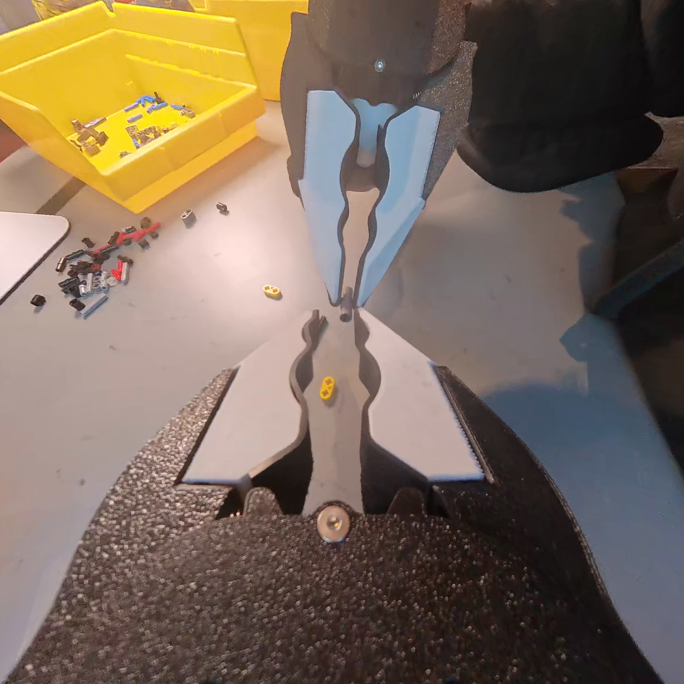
Depth estimate for the yellow bin at (177,155), please.
A: 296 mm
B: 466 mm
A: 296 mm
the pin at (346,306) further than 110 mm from cam
A: Yes
B: No
A: Yes
The spot at (485,289) nearer to the lens than the spot at (668,341)?
A: No
B: Yes
A: No
Next: the spot at (121,268) or the spot at (640,594), which is closer to the camera?
A: the spot at (121,268)
B: the spot at (640,594)
B: the spot at (640,594)
How far off is the pin at (346,306) from the yellow bin at (177,155)?
A: 410 mm
B: 278 mm
B: 278 mm
What distance separates the spot at (35,364) from the camera?
A: 226 mm
B: 401 mm
A: 226 mm
What's the z-distance of the spot at (545,426) from the camera?
A: 105 mm
B: 275 mm
C: 170 mm
C: 170 mm
What depth does the camera see the spot at (393,486) at?
A: 72 mm
B: 144 mm
C: 290 mm
A: 72 mm
